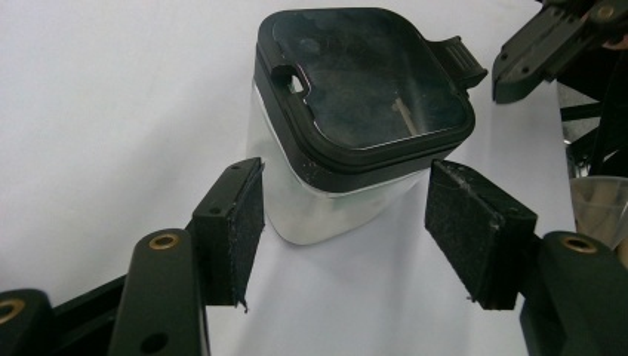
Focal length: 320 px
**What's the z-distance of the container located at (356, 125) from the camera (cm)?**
10.9 cm

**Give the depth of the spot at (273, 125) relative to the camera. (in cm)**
11.7 cm

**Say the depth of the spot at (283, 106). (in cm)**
11.2 cm

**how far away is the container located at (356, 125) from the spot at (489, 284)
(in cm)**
6.1 cm

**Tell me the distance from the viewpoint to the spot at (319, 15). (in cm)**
13.0 cm

